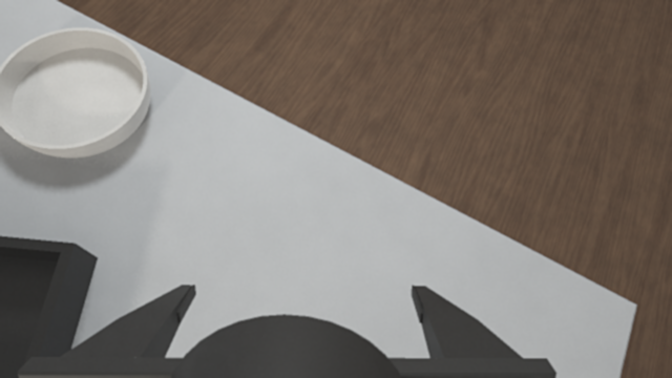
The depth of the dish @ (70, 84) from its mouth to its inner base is 1.3 cm.
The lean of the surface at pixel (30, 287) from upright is 90°.
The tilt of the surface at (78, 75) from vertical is 90°.
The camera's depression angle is 66°.
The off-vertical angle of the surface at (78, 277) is 0°.
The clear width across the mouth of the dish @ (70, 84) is 7.5 cm.
